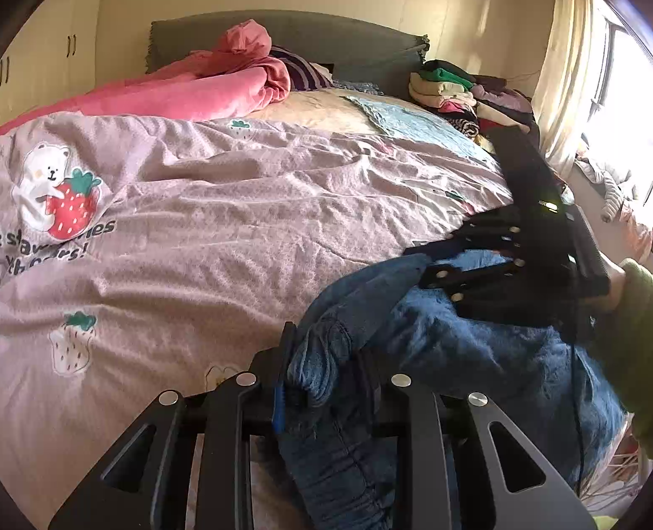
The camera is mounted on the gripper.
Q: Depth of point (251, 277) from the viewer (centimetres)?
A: 20.0 centimetres
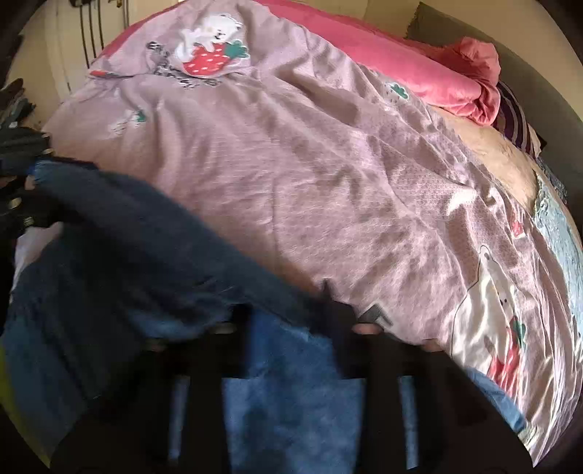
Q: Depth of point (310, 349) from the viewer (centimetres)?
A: 10.5 centimetres
